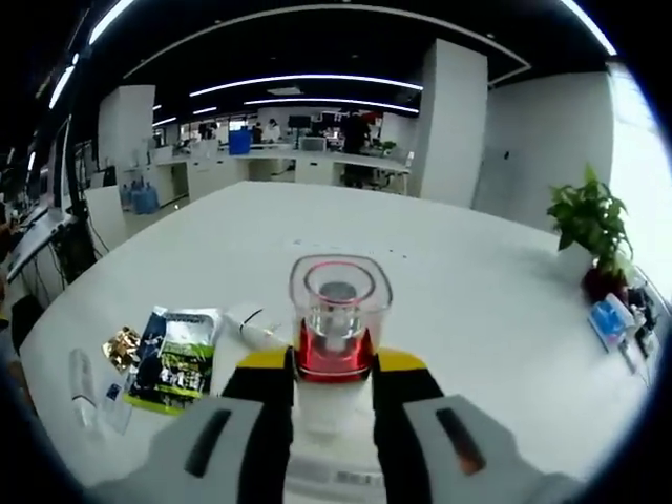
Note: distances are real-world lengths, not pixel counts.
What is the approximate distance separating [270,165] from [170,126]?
3509 mm

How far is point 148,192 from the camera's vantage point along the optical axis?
92.54 inches

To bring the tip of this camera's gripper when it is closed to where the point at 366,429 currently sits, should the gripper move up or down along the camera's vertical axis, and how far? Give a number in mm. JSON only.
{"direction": "down", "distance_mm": 109}

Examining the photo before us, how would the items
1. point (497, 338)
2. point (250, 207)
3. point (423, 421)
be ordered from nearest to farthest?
1. point (423, 421)
2. point (497, 338)
3. point (250, 207)

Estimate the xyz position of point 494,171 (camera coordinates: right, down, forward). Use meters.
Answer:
(2.225, -1.100, 2.323)

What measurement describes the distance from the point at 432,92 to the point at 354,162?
4.229 ft

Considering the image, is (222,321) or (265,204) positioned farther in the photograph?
(265,204)

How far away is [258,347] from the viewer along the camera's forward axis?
0.214 meters

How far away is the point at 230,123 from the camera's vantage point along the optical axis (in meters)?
4.553

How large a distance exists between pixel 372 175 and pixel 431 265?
9.446 feet

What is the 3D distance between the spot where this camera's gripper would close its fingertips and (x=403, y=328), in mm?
172

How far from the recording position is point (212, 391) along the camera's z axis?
0.164 m

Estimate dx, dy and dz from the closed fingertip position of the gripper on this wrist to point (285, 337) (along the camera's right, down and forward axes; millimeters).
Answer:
(-63, 37, 91)

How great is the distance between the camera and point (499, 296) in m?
0.331

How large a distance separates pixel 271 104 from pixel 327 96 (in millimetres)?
1481

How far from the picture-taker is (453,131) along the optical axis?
1.961 meters

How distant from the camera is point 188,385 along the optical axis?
0.522ft

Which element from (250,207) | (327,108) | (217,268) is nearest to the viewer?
(217,268)

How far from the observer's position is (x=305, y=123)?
4.758 m

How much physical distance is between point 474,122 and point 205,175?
3291 millimetres

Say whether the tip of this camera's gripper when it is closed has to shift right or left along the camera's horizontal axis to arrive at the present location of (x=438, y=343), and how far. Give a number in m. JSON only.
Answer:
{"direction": "right", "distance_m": 0.124}

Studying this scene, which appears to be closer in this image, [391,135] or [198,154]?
[198,154]

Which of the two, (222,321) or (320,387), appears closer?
(320,387)

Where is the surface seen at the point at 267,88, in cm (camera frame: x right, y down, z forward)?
(-168.5, -409.1, 426.4)

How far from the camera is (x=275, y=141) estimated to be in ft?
15.935

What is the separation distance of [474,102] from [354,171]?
6.343 feet

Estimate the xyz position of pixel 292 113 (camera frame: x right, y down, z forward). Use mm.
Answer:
(-1095, -3604, 4924)
